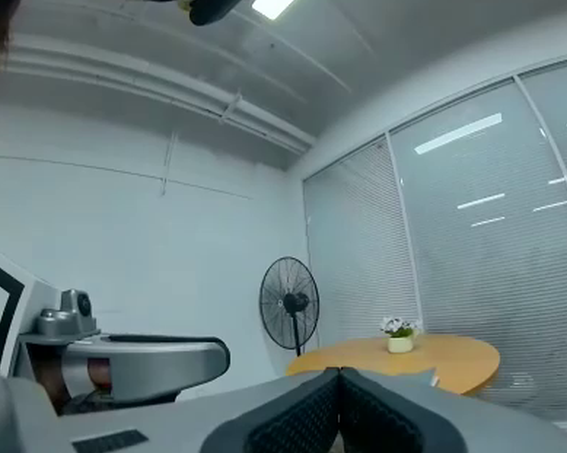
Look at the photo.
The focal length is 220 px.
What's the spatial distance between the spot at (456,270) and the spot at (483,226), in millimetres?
329 mm
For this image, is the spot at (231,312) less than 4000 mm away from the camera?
yes
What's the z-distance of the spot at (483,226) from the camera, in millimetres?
1002 mm
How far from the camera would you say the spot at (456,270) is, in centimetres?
108.8 cm
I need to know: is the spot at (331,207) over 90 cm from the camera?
yes
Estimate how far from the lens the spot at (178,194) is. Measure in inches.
78.5 in
